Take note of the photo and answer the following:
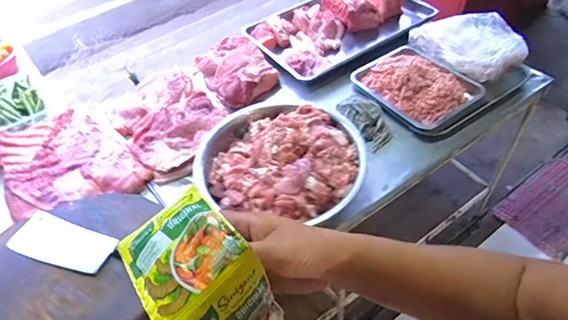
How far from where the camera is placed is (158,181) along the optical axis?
1.025m

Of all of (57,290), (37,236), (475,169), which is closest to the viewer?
(57,290)

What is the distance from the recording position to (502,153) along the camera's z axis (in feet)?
6.401

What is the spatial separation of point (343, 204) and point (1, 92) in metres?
1.081

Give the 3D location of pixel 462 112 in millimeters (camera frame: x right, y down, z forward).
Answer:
(472, -125, 1065)

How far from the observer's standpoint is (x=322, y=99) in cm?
128.3

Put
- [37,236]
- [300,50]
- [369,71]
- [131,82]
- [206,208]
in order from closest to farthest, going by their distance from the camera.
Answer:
[206,208] < [37,236] < [369,71] < [300,50] < [131,82]

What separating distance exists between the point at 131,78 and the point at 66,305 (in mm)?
2125

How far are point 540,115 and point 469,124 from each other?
4.111ft

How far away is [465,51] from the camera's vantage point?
1.148 meters

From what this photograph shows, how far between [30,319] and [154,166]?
1.410 feet

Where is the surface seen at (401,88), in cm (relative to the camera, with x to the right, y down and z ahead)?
(32.1, -19.4, 109.9)

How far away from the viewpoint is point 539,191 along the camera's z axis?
172.0cm

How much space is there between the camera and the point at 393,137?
1057mm

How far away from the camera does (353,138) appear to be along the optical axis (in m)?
0.925

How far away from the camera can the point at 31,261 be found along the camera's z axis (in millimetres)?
779

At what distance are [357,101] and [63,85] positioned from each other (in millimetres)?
2062

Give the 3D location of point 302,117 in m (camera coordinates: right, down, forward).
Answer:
(0.044, -0.099, 0.941)

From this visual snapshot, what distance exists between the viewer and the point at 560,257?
1.533 meters

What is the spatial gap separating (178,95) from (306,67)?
0.398 meters

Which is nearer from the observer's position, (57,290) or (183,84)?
(57,290)

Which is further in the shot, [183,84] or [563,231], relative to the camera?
[563,231]

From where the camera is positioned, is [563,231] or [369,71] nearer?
[369,71]
